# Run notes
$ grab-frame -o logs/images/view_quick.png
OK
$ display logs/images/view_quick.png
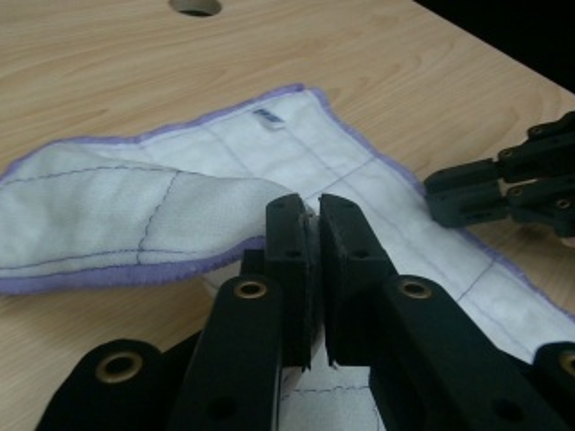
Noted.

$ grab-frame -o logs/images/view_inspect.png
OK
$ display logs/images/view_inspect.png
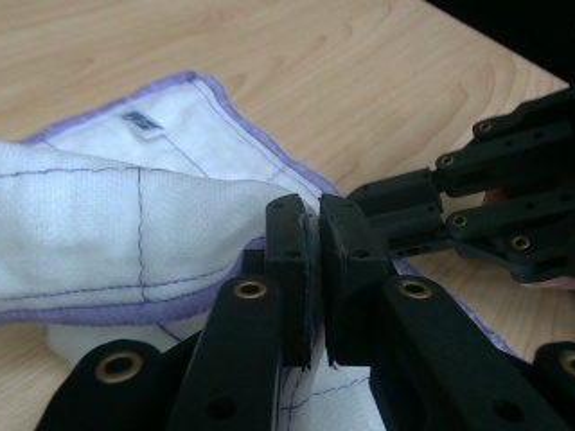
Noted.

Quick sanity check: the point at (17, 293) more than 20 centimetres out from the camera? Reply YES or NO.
NO
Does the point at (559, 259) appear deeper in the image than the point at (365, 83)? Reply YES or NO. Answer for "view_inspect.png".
NO
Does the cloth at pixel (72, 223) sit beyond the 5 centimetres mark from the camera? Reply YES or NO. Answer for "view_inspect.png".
YES
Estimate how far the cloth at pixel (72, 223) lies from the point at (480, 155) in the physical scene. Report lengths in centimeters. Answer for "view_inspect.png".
Somewhere around 15.3 centimetres.
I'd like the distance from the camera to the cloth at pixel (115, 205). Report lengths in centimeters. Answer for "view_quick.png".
Depth: 13.2 centimetres.
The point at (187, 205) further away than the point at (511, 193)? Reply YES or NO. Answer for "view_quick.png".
NO
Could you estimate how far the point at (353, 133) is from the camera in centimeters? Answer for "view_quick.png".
About 28.4 centimetres.
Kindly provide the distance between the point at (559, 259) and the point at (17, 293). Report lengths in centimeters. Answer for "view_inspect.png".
About 18.3 centimetres.
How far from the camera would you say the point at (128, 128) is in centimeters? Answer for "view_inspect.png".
I'd estimate 20.0 centimetres.
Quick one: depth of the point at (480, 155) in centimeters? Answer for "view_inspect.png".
Roughly 16.2 centimetres from the viewpoint.
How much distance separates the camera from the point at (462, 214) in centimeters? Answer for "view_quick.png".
The point at (462, 214) sits about 22.3 centimetres away.
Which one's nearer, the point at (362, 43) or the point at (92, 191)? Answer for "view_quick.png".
It's the point at (92, 191).
